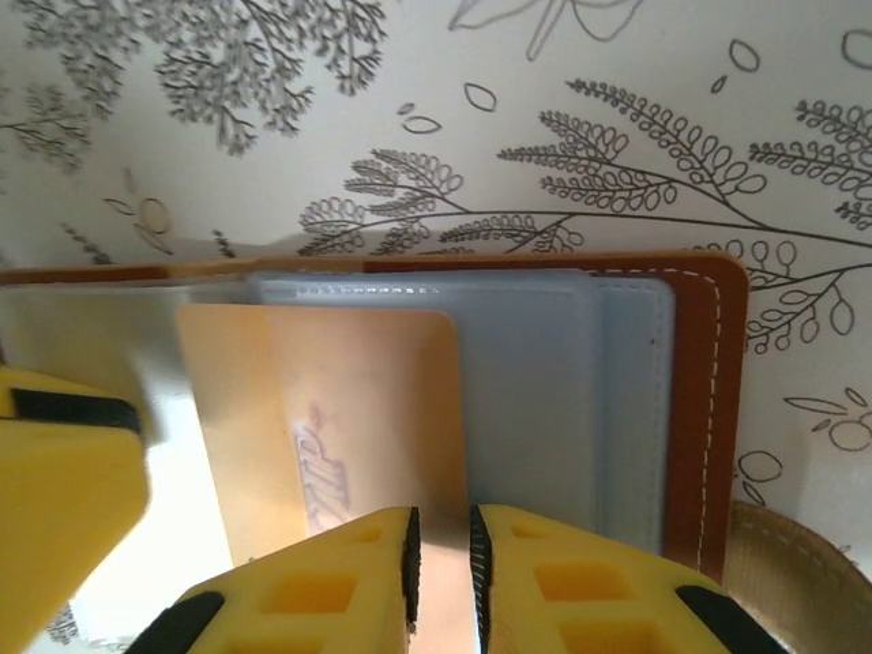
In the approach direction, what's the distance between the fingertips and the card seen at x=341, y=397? 0.8 centimeters.
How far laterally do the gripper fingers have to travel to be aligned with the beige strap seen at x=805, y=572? Right by 5.4 centimeters.
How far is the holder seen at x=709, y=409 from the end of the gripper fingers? 4.8 centimeters.
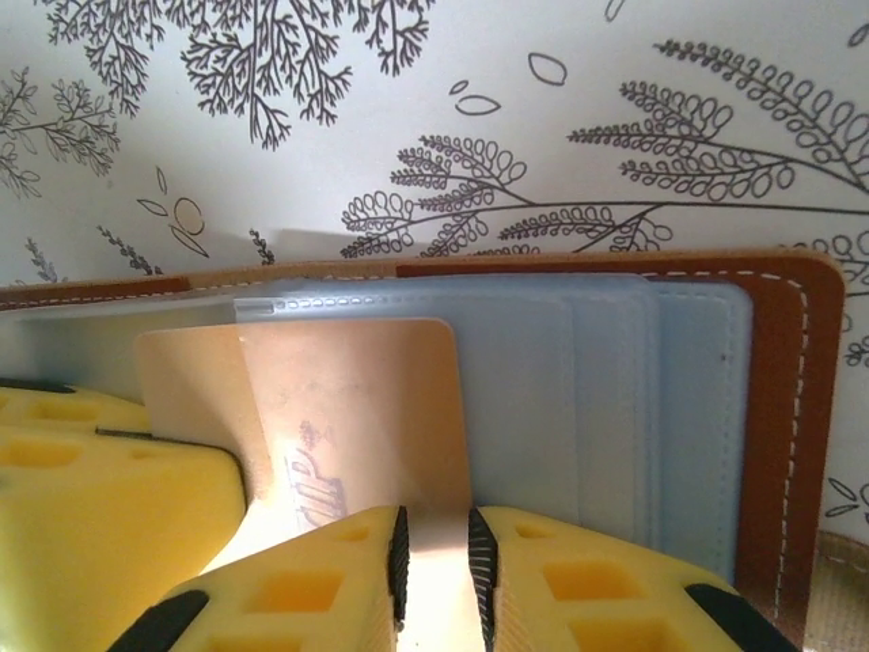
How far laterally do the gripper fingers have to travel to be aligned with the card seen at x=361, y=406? Left by 1.4 centimeters.
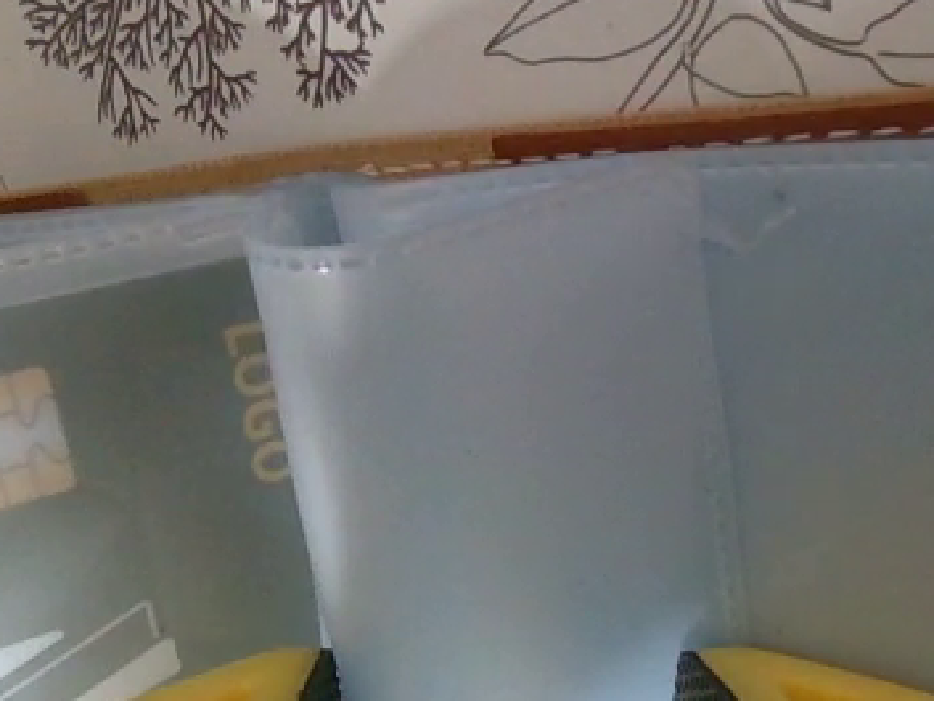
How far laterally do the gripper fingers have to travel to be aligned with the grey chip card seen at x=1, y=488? Left by 5.2 centimeters.
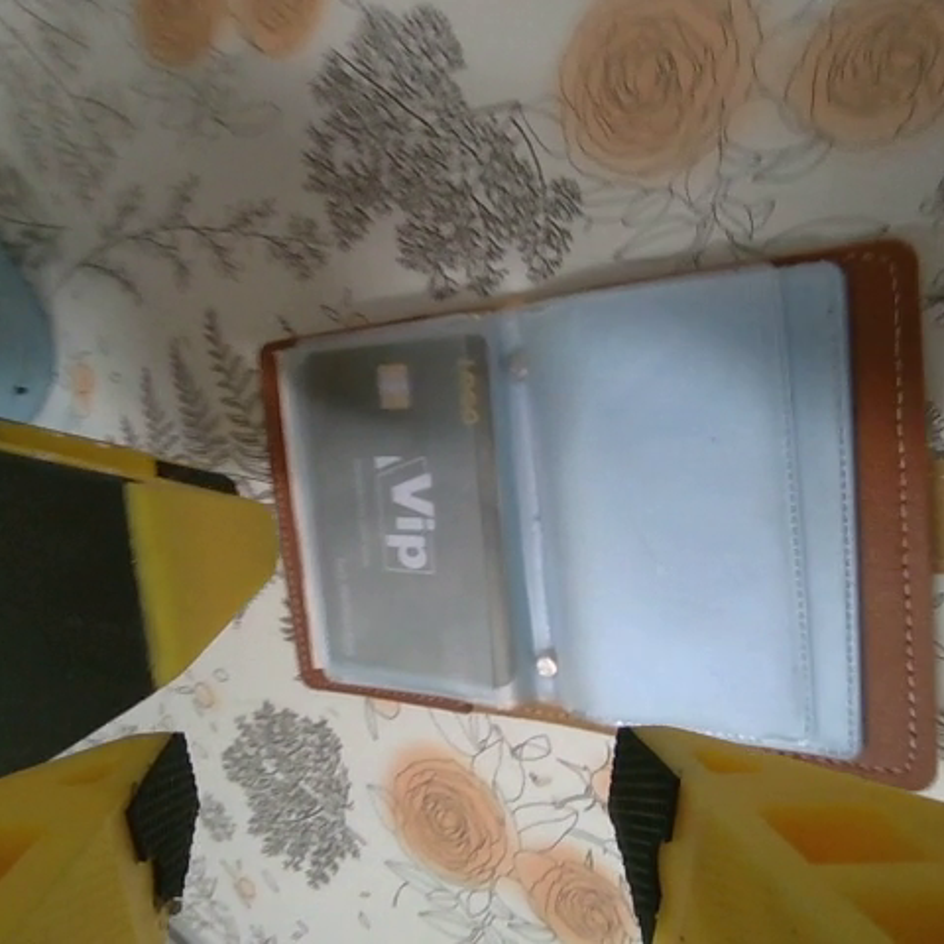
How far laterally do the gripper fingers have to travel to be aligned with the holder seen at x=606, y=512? Right by 4.5 centimeters.
